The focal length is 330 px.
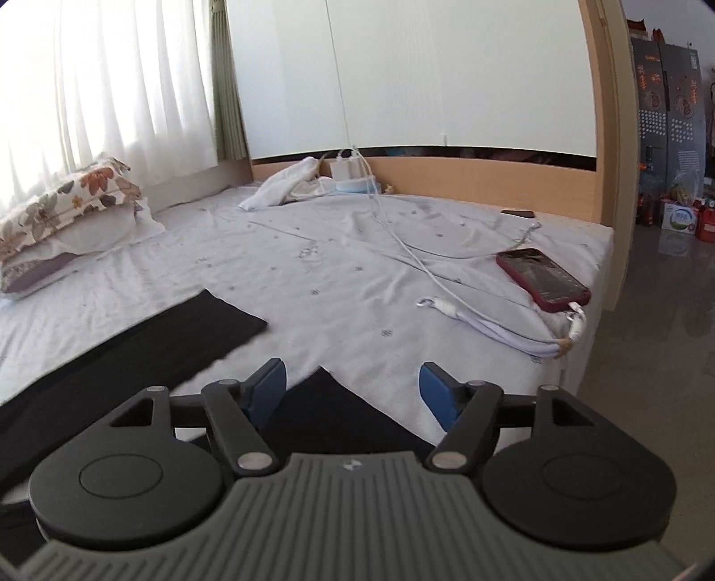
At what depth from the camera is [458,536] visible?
1.47 inches

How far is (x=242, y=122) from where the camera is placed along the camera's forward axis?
147.1cm

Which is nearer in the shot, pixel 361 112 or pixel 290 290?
pixel 290 290

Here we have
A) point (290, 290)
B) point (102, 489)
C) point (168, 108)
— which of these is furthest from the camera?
point (168, 108)

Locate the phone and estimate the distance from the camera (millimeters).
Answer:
(543, 277), 395 millimeters

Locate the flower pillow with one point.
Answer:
[67, 197]

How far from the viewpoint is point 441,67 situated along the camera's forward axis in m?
0.669

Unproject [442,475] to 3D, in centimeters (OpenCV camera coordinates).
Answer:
(1.6, 3.4, 5.2)

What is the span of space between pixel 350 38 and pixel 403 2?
0.227 m

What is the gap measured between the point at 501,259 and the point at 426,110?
51.8 cm

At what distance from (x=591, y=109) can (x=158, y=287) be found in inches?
37.87

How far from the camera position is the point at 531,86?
0.540m

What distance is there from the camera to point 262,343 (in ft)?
1.262

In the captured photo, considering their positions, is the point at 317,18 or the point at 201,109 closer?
the point at 317,18

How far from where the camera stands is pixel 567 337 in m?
0.304

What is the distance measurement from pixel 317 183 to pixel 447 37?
2.048ft

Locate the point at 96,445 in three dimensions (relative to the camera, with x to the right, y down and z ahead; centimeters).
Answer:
(-5.5, 3.4, 4.9)

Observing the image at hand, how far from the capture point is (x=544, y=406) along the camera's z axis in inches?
2.91

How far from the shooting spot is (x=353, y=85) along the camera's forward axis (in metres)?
0.892
